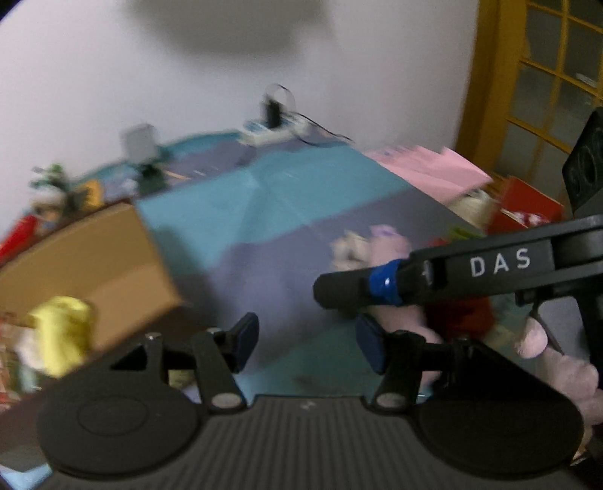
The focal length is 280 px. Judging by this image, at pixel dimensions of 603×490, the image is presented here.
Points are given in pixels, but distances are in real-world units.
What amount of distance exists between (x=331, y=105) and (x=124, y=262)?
71.1cm

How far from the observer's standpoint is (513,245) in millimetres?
67

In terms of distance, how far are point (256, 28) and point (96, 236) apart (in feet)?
1.89

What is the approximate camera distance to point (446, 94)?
3.272 ft

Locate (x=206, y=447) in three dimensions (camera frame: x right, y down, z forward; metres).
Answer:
(-0.019, 0.036, 0.040)

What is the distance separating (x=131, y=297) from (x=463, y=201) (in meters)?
0.79

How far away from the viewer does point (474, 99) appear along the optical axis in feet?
3.54

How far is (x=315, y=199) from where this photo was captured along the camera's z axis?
455 mm

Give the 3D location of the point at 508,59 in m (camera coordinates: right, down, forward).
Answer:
(0.961, -0.914, 0.844)

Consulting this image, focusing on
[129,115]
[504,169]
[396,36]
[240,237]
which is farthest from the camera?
[504,169]

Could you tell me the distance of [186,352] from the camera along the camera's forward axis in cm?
8.2

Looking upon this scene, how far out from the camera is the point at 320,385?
0.23 meters

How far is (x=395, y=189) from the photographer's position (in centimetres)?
49.5

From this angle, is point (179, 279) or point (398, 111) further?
point (398, 111)

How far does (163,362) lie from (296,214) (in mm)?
360

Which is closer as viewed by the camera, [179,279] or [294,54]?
[179,279]

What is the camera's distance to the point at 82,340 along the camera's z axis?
0.22 meters

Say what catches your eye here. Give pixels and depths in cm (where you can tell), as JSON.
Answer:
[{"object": "cardboard box", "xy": [94, 260], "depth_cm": 27.7}, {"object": "pink plush toy", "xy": [381, 249]}, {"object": "bedspread", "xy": [302, 196], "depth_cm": 46.1}, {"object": "yellow towel", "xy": [62, 336]}]
